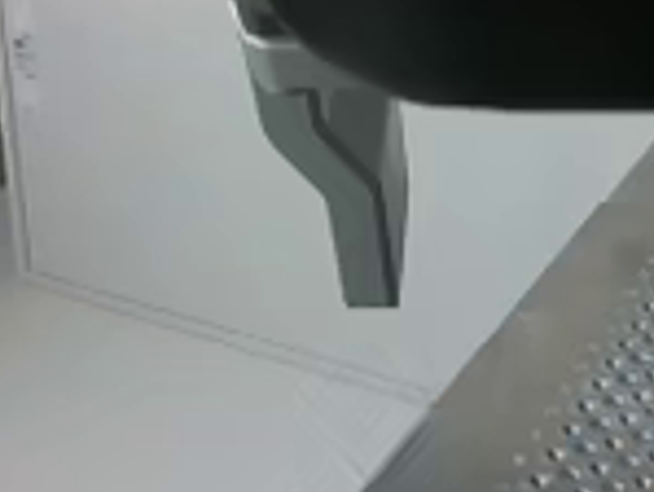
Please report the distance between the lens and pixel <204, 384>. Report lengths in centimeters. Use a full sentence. The camera is separated from pixel <204, 384> by 177.3 centimeters.
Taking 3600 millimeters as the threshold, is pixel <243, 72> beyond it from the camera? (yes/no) No.
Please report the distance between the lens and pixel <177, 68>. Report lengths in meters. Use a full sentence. The camera sees pixel <177, 68> at a depth of 1.696 meters.
